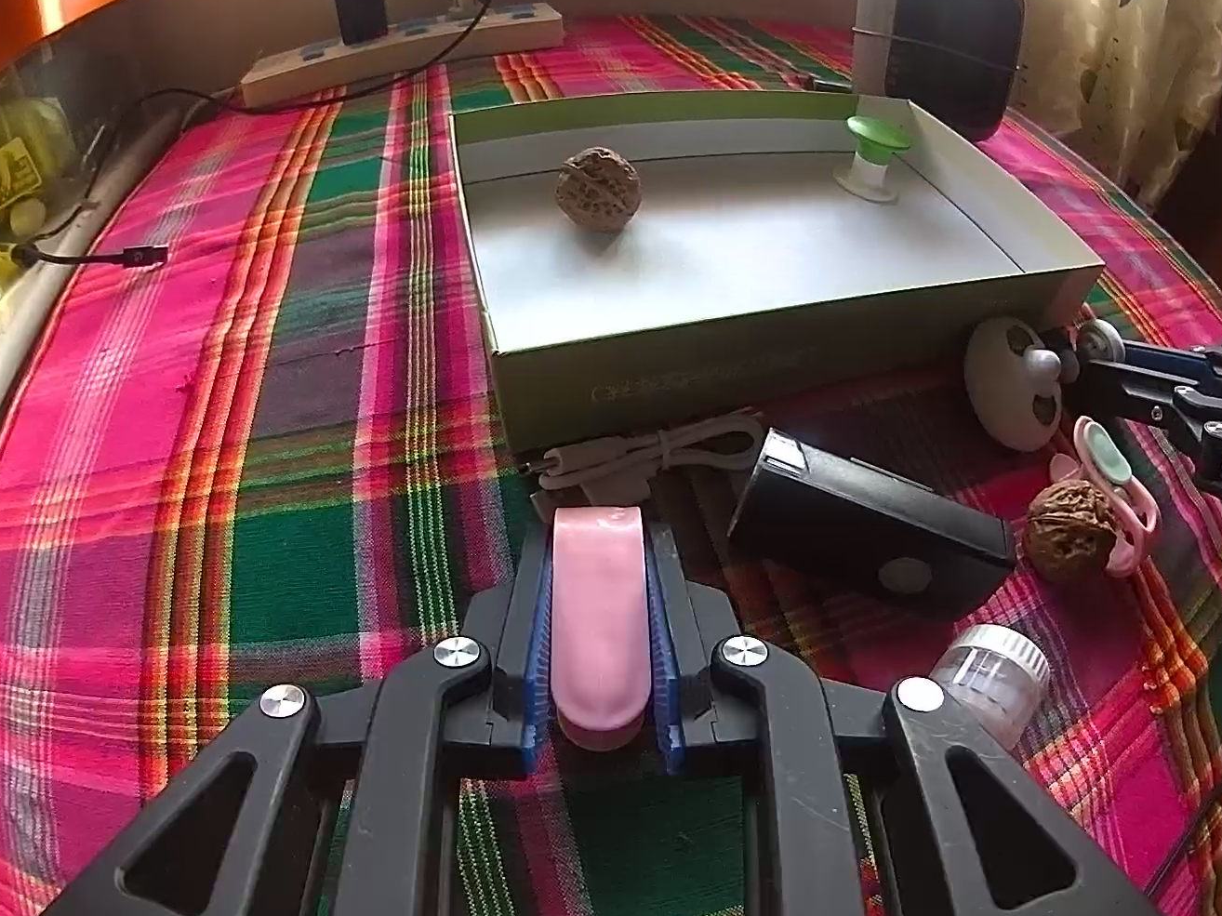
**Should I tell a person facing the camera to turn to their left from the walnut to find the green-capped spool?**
yes

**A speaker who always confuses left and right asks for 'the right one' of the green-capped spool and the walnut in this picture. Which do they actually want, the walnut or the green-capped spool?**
the walnut

